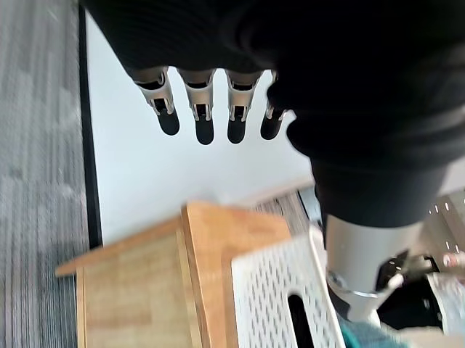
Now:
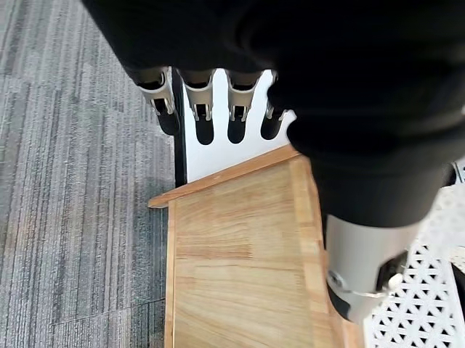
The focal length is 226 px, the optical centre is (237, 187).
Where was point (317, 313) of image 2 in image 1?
out of view
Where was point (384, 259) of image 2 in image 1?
on the gripper
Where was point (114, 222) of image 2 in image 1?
[13, 303]
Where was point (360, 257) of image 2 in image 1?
on the gripper
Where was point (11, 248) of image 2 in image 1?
out of view
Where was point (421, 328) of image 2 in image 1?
out of view
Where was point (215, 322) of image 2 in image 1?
out of view
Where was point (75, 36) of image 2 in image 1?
out of view
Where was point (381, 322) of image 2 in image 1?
out of view
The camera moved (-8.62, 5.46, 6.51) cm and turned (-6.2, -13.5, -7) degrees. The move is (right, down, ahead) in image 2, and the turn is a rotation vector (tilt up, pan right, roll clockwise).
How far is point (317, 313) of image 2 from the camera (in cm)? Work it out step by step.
Same point in image 1: out of view, so can't triangulate
Depth by eye ≈ 23.9 cm
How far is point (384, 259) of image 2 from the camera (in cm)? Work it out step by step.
Same point in image 1: it moves with the camera, so can't triangulate
Depth by eye ≈ 6.7 cm
